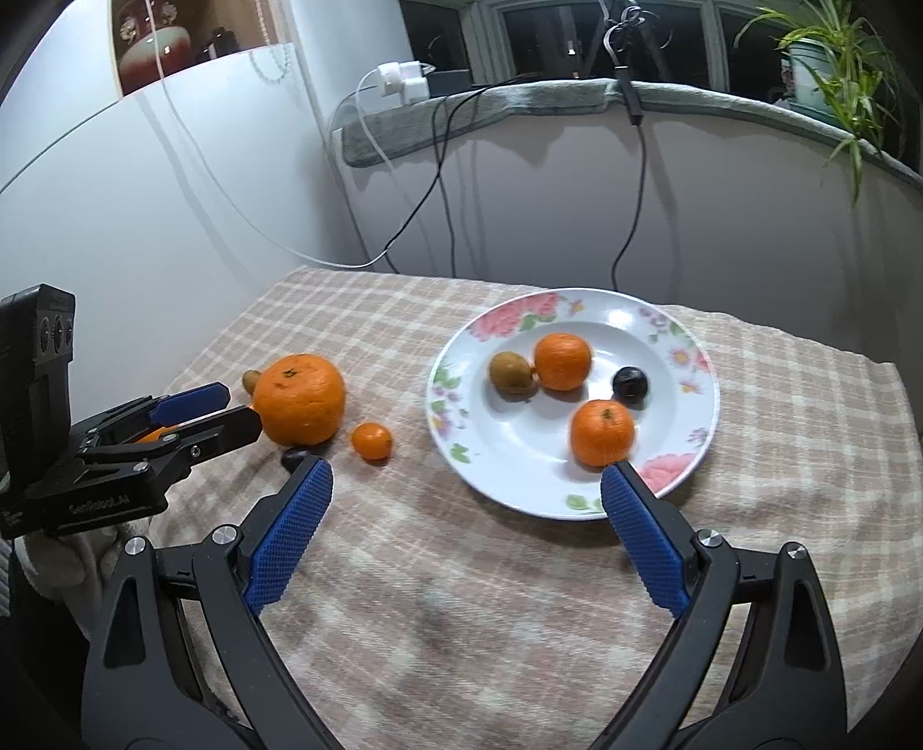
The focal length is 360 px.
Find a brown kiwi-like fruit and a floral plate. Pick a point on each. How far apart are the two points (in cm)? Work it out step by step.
Brown kiwi-like fruit: pixel (511, 372), depth ≈ 22.5 cm
Floral plate: pixel (686, 461), depth ≈ 14.7 cm
Gap across the image ≈ 9.1 cm
Depth gap = 22.5 − 14.7 = 7.8 cm
Straight-line distance = √(gap across the image² + depth gap²) = √(9.1² + 7.8²) = 12.0 cm
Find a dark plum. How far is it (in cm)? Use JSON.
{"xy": [630, 385], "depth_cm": 20.1}
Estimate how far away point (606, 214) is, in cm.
39.2
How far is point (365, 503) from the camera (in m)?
0.204
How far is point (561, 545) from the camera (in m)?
0.162
